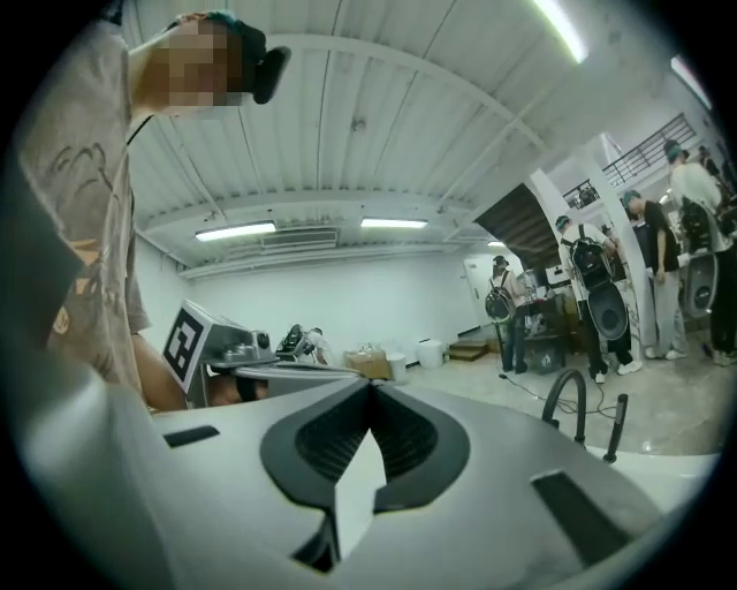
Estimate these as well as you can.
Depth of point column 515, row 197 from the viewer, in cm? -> 242.9 cm
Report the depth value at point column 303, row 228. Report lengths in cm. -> 254.6 cm
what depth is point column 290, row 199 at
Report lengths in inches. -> 75.4 in
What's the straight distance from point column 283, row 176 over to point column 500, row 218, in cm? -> 389.2 cm
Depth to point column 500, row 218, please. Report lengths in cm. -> 293.2 cm
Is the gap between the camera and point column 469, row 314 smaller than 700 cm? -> yes
